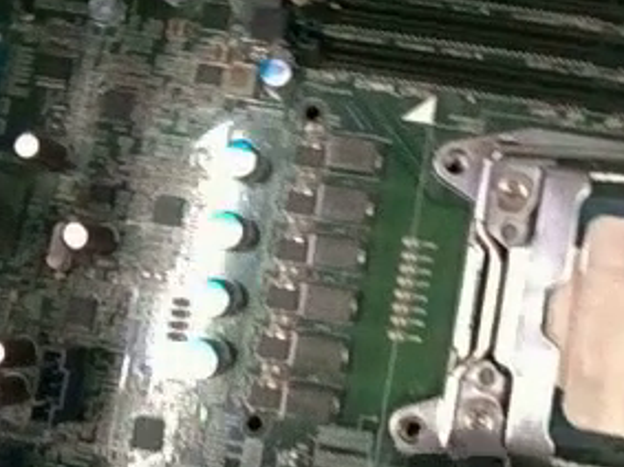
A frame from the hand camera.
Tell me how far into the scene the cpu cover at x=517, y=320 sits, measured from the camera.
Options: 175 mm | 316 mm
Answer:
175 mm
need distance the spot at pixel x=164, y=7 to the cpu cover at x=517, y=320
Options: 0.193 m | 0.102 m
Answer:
0.102 m
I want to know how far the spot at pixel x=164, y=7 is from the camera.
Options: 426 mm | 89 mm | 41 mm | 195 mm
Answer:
195 mm
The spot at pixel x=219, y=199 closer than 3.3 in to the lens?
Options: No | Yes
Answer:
No
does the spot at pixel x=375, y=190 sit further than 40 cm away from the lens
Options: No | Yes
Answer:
No
